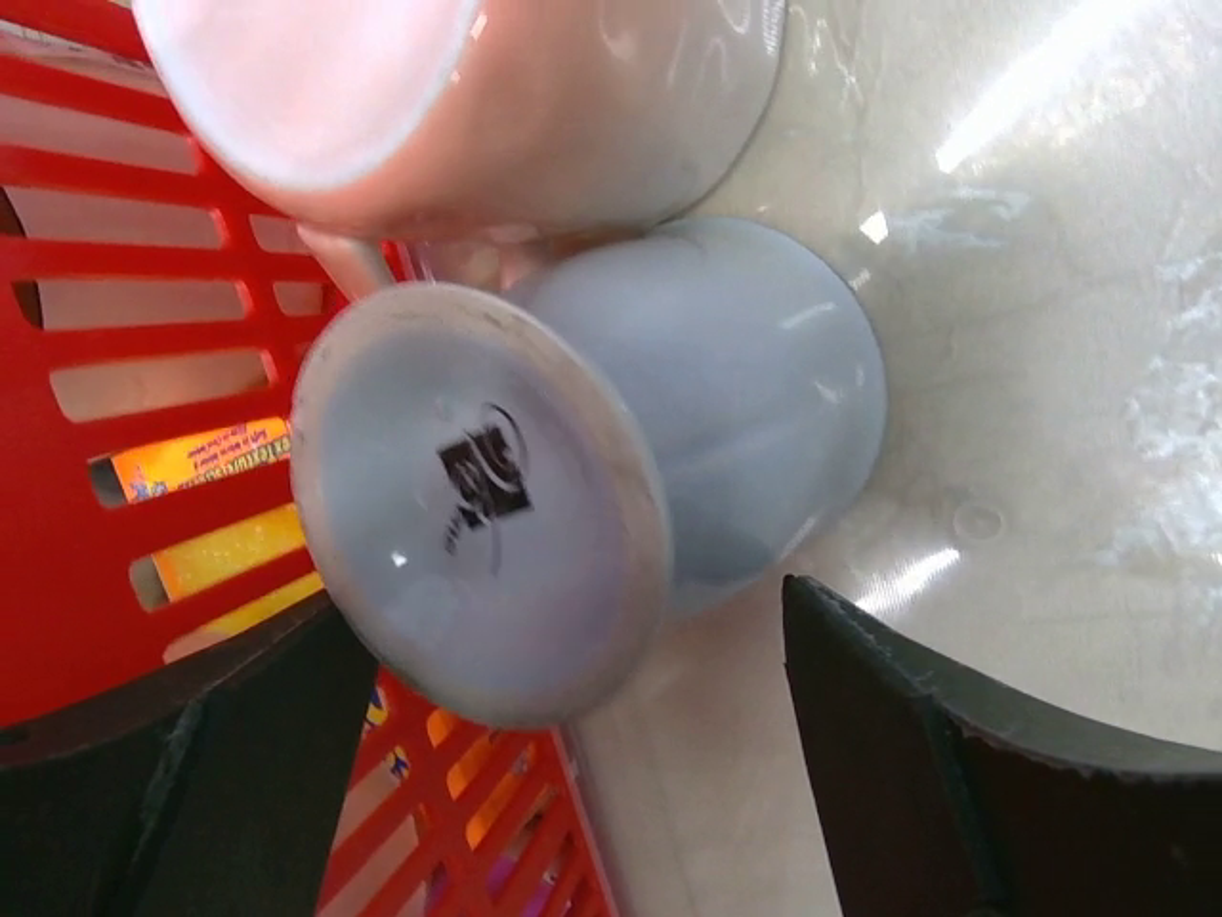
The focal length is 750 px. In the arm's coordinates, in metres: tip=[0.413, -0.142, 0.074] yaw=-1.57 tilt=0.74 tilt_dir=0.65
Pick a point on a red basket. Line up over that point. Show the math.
Red basket: pixel (79, 635)
Going straight down, the gripper lands at: (582, 587)
Gap right in the picture ~ -0.049 m
Gap up in the picture ~ 0.008 m, ignoring height (the point only appears below the landing spot because of the viewpoint)
Picture right, in the arm's axes = (cos(yaw), sin(yaw)) = (cos(-1.57), sin(-1.57)) = (0.001, -1.000)
Picture up, in the arm's axes = (-sin(yaw), cos(yaw)) = (1.000, 0.001)
Move = gap right * picture right + gap up * picture up = -0.049 * (0.001, -1.000) + 0.008 * (1.000, 0.001) = (0.008, 0.049) m
Target = tip + move = (0.413, -0.142) + (0.008, 0.049) = (0.421, -0.093) m
Length of the move = sqrt(0.008**2 + 0.049**2) = 0.050 m
Already lined up (within 0.02 m)? 0.050 >= 0.02, so no
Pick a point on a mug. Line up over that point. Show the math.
Mug: pixel (541, 469)
Going straight down, the gripper lands at: (582, 587)
Gap right in the picture ~ 0.016 m, ignoring height (the point only appears left of the landing spot because of the viewpoint)
Gap up in the picture ~ 0.036 m
Picture right, in the arm's axes = (cos(yaw), sin(yaw)) = (cos(-1.57), sin(-1.57)) = (0.001, -1.000)
Picture up, in the arm's axes = (-sin(yaw), cos(yaw)) = (1.000, 0.001)
Move = gap right * picture right + gap up * picture up = 0.016 * (0.001, -1.000) + 0.036 * (1.000, 0.001) = (0.036, -0.016) m
Target = tip + move = (0.413, -0.142) + (0.036, -0.016) = (0.449, -0.158) m
Length of the move = sqrt(0.036**2 + (-0.016)**2) = 0.039 m
Already lined up (within 0.02 m)? 0.039 >= 0.02, so no
